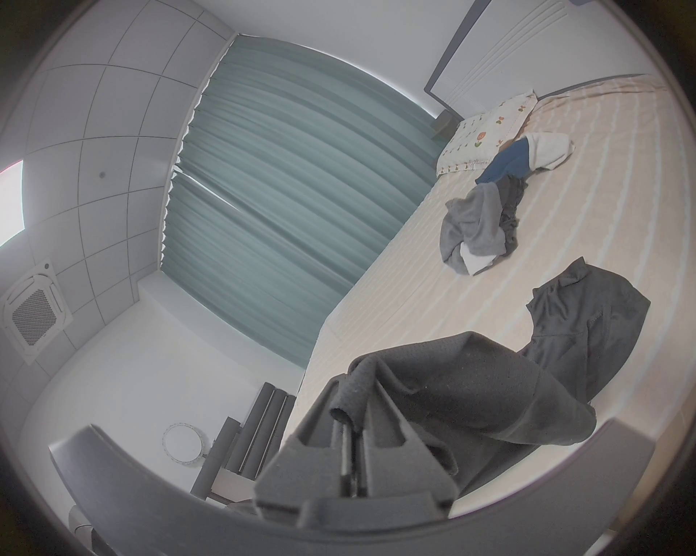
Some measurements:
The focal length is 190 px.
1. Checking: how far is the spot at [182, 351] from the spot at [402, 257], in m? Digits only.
2.928
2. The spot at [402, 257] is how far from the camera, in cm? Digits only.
95.2
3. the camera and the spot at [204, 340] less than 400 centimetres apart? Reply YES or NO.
YES
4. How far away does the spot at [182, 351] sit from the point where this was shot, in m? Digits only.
1.926
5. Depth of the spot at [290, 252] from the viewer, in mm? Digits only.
1833
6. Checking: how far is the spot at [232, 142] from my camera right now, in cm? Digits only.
138.9
